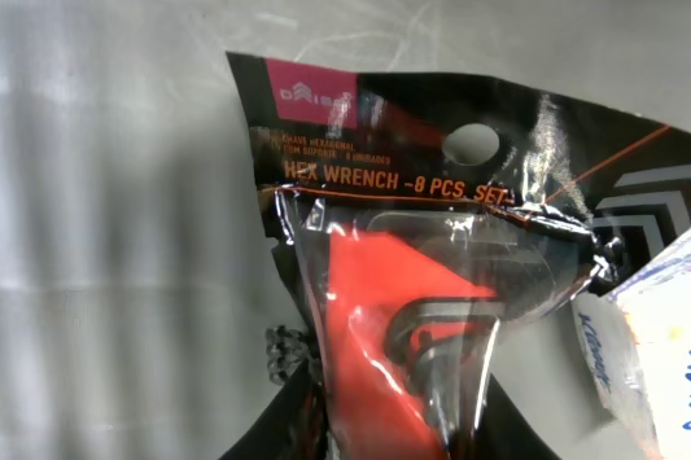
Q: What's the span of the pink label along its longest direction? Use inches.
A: ~0.7 inches.
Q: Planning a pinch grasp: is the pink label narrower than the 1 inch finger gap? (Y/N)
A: Y.
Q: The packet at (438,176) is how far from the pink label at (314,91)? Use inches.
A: ~1.2 inches.
